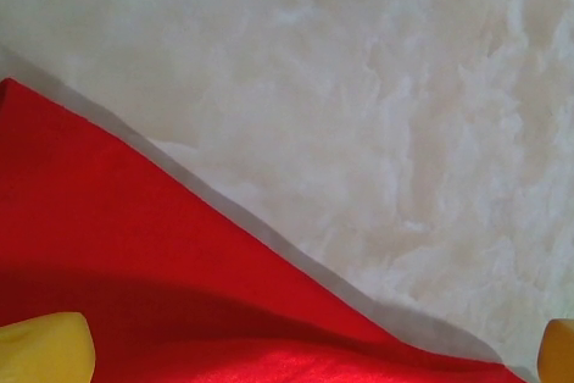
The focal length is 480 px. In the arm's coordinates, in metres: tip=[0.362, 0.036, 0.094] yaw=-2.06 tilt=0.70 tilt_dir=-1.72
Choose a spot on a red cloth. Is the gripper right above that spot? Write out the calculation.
Red cloth: at (228, 354)
Spot straight below the gripper: (166, 229)
Gap right in the picture ≈ 0.017 m
Gap up in the picture ≈ -0.049 m
Picture right, in the arm's axes = (cos(yaw), sin(yaw)) = (cos(-2.06), sin(-2.06)) = (-0.470, -0.883)
Picture up, in the arm's axes = (-sin(yaw), cos(yaw)) = (0.883, -0.470)
Move = gap right × picture right + gap up × picture up = 0.017 × (-0.470, -0.883) + (-0.049) × (0.883, -0.470) = (-0.051, 0.008) m
Goal = tip + move = (0.362, 0.036) + (-0.051, 0.008) = (0.311, 0.044) m
Length of the move = √((-0.051)² + 0.008²) = 0.052 m
Lined up (within 0.02 m)? 0.052 ≥ 0.02, so no
